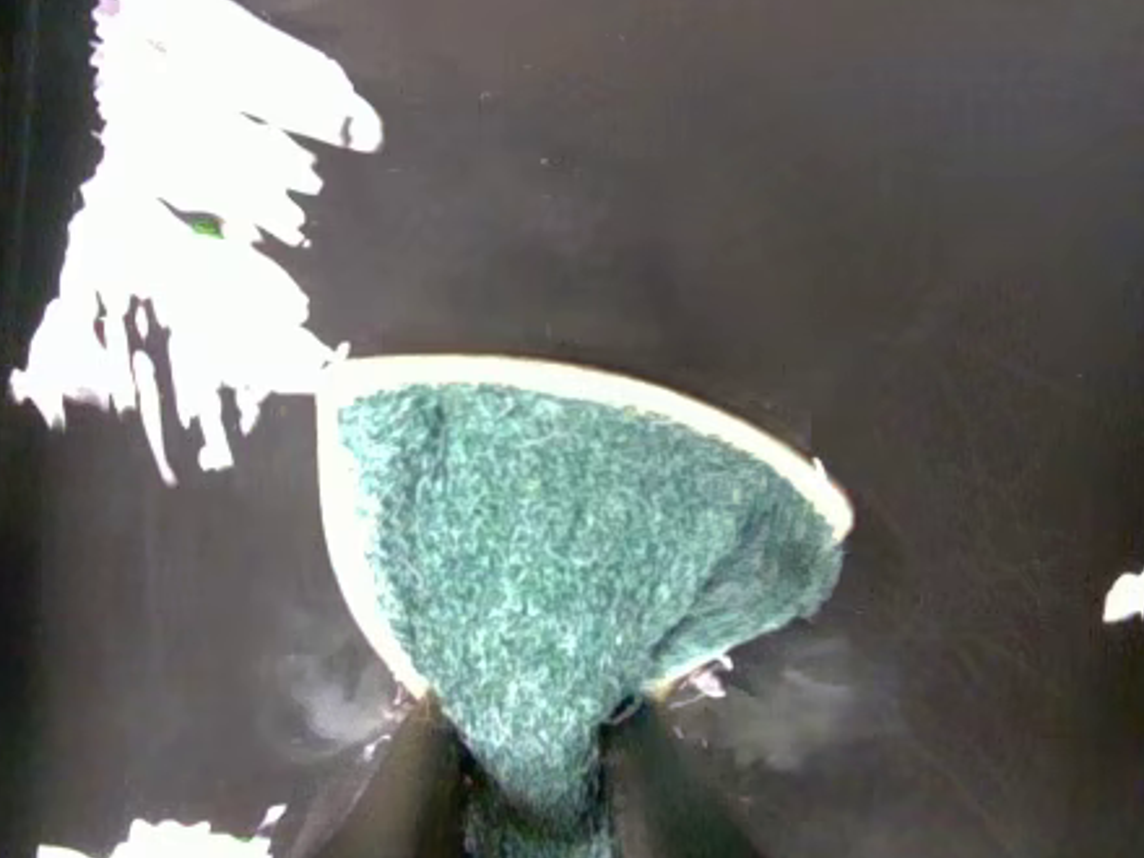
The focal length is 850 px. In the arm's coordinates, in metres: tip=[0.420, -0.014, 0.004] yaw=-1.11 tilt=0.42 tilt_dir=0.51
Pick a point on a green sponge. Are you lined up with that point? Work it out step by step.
Green sponge: at (568, 534)
Where the gripper would land: (533, 716)
Offset right in the image ≈ 0.004 m
Offset up in the image ≈ 0.023 m
Image right, in the arm's axes = (cos(yaw), sin(yaw)) = (cos(-1.11), sin(-1.11)) = (0.445, -0.896)
Image up, in the arm's axes = (-sin(yaw), cos(yaw)) = (0.896, 0.445)
Move = offset right × image right + offset up × image up = 0.004 × (0.445, -0.896) + 0.023 × (0.896, 0.445) = (0.022, 0.007) m
New position = tip + move = (0.420, -0.014) + (0.022, 0.007) = (0.442, -0.007) m
Distance to move = √(0.022² + 0.007²) = 0.023 m
Lined up (within 0.02 m)? 0.023 ≥ 0.02, so no
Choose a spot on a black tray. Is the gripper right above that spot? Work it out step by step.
Black tray: at (906, 209)
Where the gripper would land: (533, 716)
Offset right in the image ≈ 0.045 m
Offset up in the image ≈ 0.059 m
Image right, in the arm's axes = (cos(yaw), sin(yaw)) = (cos(-1.11), sin(-1.11)) = (0.445, -0.896)
Image up, in the arm's axes = (-sin(yaw), cos(yaw)) = (0.896, 0.445)
Move = offset right × image right + offset up × image up = 0.045 × (0.445, -0.896) + 0.059 × (0.896, 0.445) = (0.073, -0.014) m
New position = tip + move = (0.420, -0.014) + (0.073, -0.014) = (0.493, -0.028) m
Distance to move = √(0.073² + (-0.014)²) = 0.074 m
Lined up (within 0.02 m)? 0.074 ≥ 0.02, so no
